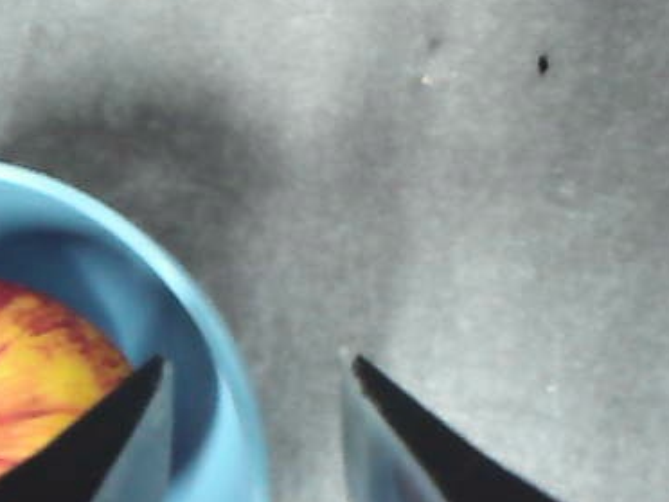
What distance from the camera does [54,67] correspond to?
0.636ft

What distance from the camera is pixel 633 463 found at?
187 mm

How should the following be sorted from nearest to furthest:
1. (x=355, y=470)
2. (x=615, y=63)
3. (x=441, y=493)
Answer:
(x=441, y=493), (x=355, y=470), (x=615, y=63)

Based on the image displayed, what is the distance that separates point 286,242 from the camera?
0.627ft

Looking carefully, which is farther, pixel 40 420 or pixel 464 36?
pixel 464 36

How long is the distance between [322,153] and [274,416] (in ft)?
0.208

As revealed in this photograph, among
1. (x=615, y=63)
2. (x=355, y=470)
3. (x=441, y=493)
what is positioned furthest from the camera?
(x=615, y=63)

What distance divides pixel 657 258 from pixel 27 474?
143 millimetres

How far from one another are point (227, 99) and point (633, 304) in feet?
0.336

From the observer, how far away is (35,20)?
7.63 inches

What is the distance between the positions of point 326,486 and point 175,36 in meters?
0.113

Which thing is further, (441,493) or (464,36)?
(464,36)

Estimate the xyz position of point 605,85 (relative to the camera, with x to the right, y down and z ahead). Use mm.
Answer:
(59, -36, 183)

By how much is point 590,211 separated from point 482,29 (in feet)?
0.154

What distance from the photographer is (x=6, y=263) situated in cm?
18.5

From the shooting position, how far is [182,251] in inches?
7.62

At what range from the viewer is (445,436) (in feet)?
0.343

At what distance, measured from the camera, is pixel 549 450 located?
188 mm

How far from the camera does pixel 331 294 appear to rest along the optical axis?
0.191 meters

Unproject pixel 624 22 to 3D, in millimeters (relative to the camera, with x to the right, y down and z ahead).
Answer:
(63, -50, 182)

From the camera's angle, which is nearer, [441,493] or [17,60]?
[441,493]

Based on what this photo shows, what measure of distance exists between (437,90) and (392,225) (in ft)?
0.106

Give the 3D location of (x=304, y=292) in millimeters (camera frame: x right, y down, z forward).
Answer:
(-7, 10, 191)
